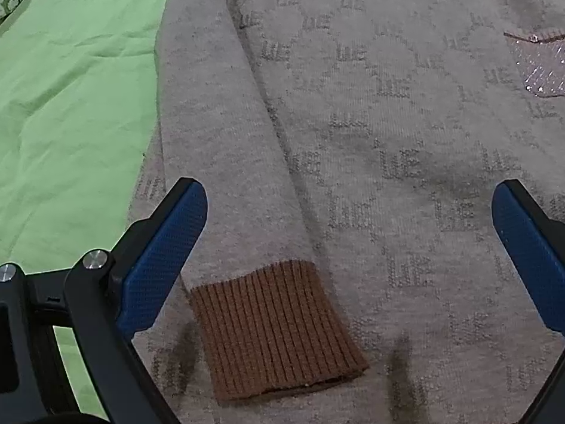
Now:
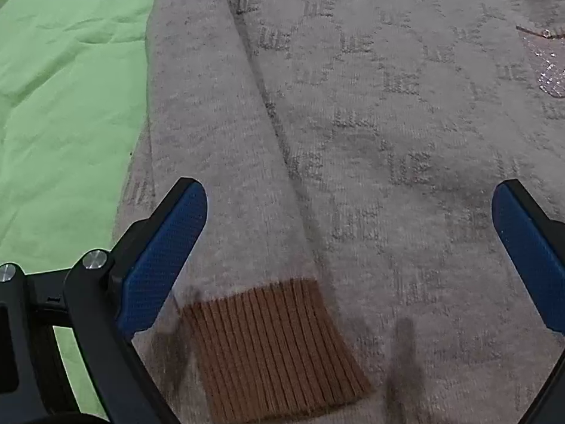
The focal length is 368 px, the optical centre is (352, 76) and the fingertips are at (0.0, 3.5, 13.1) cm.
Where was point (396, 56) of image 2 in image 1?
[389, 64]
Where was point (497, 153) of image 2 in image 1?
[483, 148]
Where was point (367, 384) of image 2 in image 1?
[362, 361]
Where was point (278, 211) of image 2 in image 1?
[279, 201]
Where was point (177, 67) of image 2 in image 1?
[185, 77]
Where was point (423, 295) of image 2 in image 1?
[415, 280]
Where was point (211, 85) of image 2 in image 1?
[217, 92]
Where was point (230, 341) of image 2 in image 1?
[234, 320]
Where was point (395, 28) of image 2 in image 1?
[388, 38]
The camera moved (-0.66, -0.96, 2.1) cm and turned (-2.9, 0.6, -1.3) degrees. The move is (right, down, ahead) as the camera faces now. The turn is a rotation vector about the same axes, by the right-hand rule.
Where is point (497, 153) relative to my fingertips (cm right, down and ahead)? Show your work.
In image 1: (483, 148)
Lens distortion: large, but it mostly cancels out here
Without the rotation = (483, 148) rotated by (2.9, -0.6, 1.3) degrees = (476, 131)
Shift in y = 131 − 153 = -22 px
Pixels from centre = 131 − 76 = 55 px
Depth = (focal length × move down − pixels from centre × move ahead) / shift = (368 × (-0.96) − 55 × 2.1) / (-22) = (-353.28 − 115.5) / (-22) = -468.78 / (-22) = 21.3 cm
Right of the camera ≈ 9.0 cm
Down from the camera ≈ 4.8 cm
Offset = (right, down, depth) − fingertips = (9.0, 4.8, 21.3) − (0.0, 3.5, 13.1) = (9.0, 1.3, 8.2) cm
If I closed now, would that point be between the fingertips? no
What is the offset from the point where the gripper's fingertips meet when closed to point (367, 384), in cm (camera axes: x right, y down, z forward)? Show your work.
In image 1: (362, 361)
Lens distortion: too large to triangulate
Estimated depth ≈ 12.5 cm
Right of the camera ≈ 0.7 cm
Down from the camera ≈ 14.3 cm
Offset = (right, down, depth) − fingertips = (0.7, 14.3, 12.5) − (0.0, 3.5, 13.1) = (0.7, 10.8, -0.6) cm
If I closed now, would that point be between the fingertips? no
